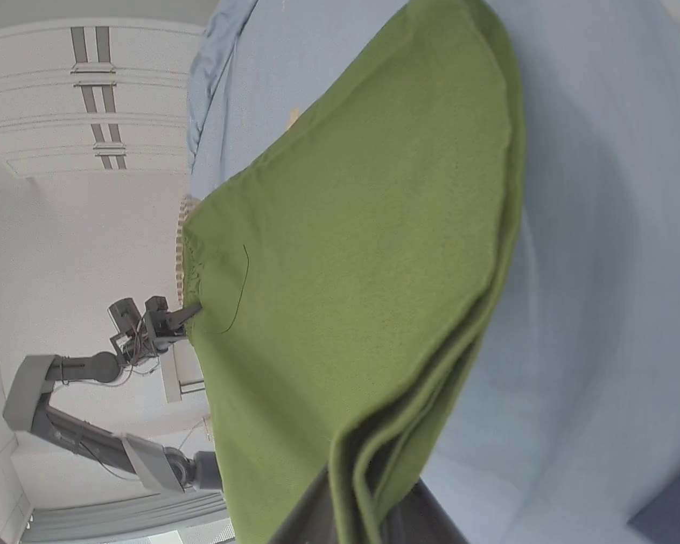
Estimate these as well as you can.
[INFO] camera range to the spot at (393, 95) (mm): 125
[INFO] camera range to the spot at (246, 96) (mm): 432
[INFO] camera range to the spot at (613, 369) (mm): 62
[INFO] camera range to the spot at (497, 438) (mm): 94
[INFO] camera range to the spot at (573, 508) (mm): 61
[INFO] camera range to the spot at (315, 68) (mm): 231
